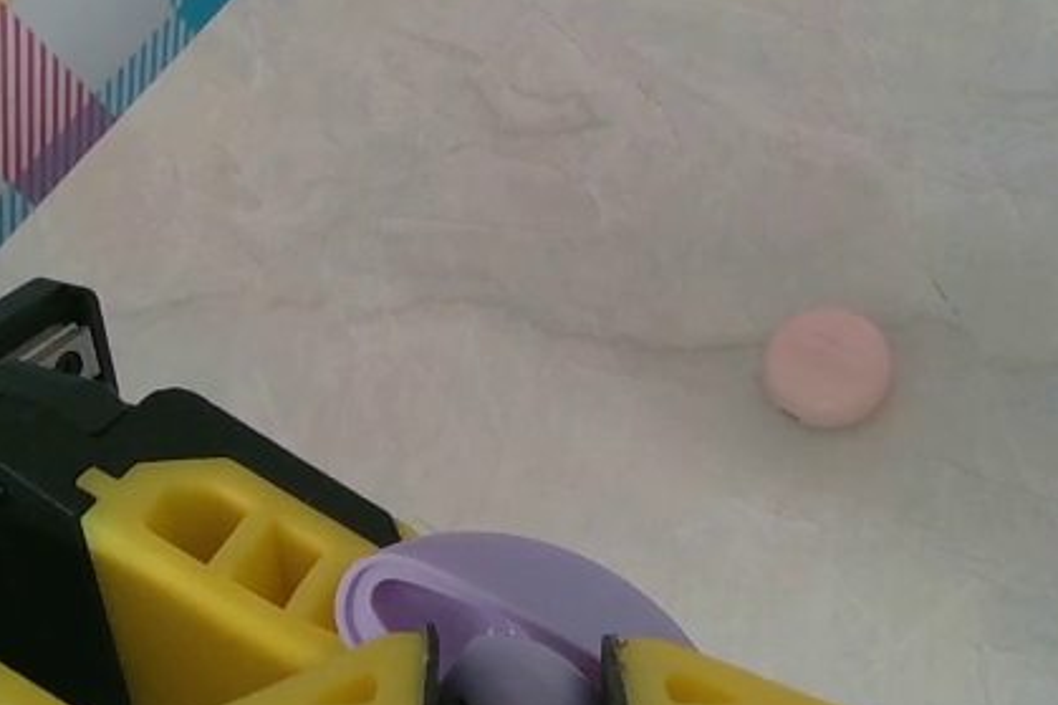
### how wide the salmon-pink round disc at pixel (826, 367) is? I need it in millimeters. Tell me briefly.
Something like 49 mm.

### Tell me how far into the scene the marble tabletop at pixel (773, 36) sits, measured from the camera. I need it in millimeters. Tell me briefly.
Around 508 mm.

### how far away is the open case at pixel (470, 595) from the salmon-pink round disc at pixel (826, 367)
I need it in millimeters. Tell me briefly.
Best guess: 316 mm.

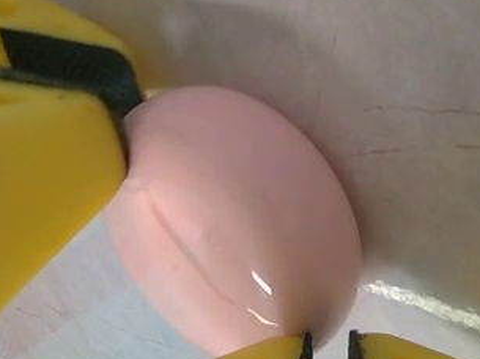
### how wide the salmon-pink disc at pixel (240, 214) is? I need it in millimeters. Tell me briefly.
Something like 48 mm.

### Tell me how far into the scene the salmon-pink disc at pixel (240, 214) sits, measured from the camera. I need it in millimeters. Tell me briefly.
Around 90 mm.

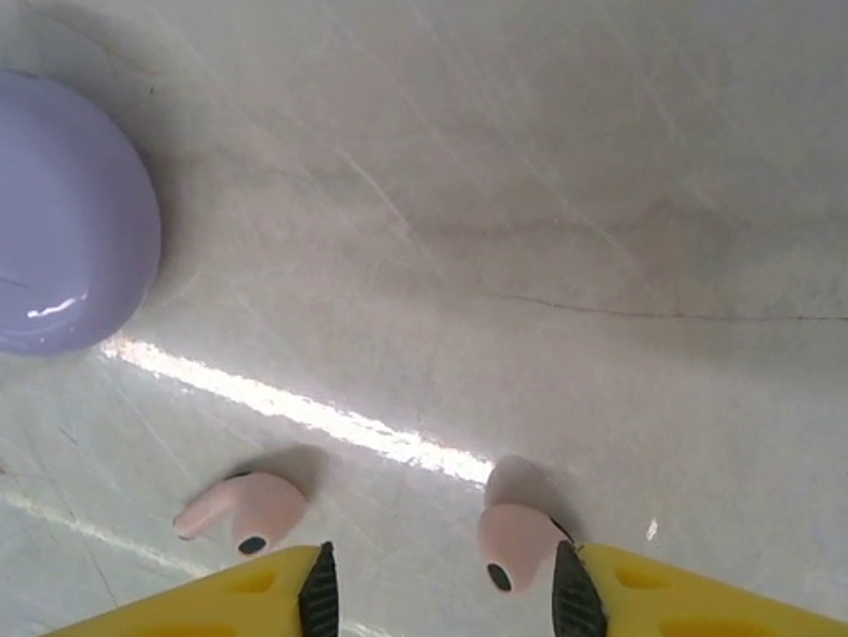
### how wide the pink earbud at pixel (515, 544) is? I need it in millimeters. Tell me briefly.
Something like 16 mm.

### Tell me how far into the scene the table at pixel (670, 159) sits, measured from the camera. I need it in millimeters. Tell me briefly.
Around 106 mm.

